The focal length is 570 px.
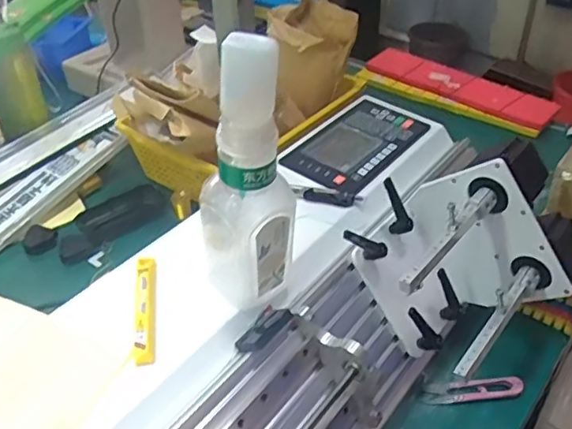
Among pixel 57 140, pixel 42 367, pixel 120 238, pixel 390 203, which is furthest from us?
pixel 57 140

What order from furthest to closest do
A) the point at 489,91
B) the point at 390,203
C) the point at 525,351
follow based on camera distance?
the point at 489,91
the point at 525,351
the point at 390,203

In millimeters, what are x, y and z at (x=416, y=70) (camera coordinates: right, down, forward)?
(227, -251, 988)

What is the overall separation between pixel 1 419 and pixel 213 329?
0.494 ft

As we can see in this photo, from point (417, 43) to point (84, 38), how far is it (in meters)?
1.470

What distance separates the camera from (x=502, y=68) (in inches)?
82.96

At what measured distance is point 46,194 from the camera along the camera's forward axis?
2.458 ft

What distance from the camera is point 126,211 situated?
0.746 metres

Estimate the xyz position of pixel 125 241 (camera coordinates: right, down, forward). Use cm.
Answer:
(-19.9, 3.4, 72.4)

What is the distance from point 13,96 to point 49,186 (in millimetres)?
125

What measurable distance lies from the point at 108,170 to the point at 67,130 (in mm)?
78

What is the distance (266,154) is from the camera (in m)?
0.376

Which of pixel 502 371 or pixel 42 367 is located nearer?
pixel 42 367

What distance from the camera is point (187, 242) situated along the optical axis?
1.622ft

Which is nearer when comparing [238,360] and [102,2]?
[238,360]

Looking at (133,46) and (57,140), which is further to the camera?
(133,46)

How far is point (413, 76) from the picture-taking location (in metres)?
0.979

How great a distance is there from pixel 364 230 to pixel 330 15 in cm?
34.1

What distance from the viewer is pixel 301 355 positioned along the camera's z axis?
446mm

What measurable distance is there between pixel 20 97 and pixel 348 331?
0.528 metres

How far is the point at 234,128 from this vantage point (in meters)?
0.368

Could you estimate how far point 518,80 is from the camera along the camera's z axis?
6.959 ft

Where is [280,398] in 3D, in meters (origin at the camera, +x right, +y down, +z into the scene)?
(-0.004, 0.138, 0.432)
